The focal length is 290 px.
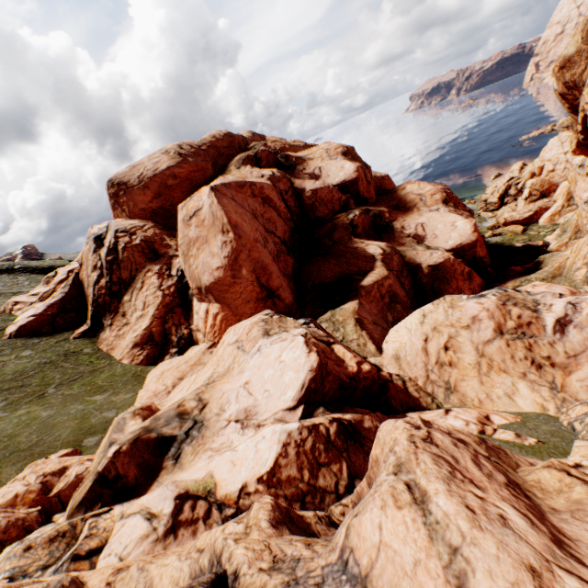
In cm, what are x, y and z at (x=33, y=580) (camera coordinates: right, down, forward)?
(-375, 413, 424)

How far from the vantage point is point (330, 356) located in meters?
13.8

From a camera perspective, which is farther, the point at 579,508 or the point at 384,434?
the point at 384,434

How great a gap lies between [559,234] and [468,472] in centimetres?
5035

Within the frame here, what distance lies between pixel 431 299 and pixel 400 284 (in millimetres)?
4290

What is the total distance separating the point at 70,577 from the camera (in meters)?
2.27

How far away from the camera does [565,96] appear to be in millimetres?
35406

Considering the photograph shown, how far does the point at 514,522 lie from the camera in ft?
8.51

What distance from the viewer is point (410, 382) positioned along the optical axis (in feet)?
49.8

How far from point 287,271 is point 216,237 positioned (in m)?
7.16

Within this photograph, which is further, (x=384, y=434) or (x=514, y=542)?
(x=384, y=434)

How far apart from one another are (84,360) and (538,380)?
3422 centimetres

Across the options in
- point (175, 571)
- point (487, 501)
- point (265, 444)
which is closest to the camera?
point (487, 501)

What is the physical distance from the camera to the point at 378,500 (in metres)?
3.10

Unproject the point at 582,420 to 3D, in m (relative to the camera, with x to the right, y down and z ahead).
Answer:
(9.97, 4.37, 10.18)

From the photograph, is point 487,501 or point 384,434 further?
point 384,434

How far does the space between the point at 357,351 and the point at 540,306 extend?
9760 millimetres

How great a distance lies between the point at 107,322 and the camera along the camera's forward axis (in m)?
30.8

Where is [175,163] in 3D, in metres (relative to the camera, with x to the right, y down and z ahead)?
(-13.58, -14.84, 33.56)

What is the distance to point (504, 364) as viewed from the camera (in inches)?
543

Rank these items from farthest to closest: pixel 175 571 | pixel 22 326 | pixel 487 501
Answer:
1. pixel 22 326
2. pixel 175 571
3. pixel 487 501

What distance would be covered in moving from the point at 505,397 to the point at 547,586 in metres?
13.5

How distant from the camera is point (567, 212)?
145 feet
